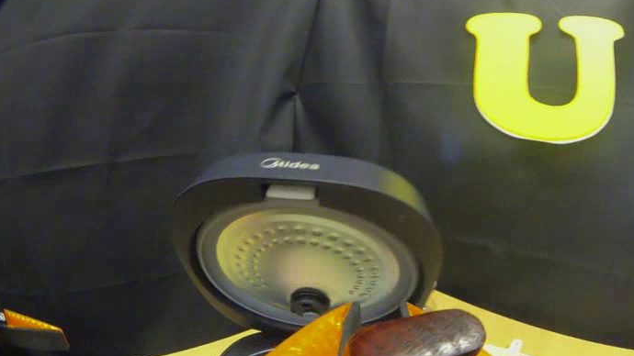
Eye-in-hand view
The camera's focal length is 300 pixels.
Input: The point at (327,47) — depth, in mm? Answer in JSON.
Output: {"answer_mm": 935}
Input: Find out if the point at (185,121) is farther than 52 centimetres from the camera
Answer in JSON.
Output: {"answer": true}
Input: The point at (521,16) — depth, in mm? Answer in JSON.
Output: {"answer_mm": 429}
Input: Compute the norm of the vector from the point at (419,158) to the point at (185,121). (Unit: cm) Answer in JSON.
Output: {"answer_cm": 71.6}
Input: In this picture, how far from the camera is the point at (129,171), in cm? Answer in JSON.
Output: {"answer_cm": 78.8}
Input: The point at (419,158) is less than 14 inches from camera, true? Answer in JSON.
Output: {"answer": false}
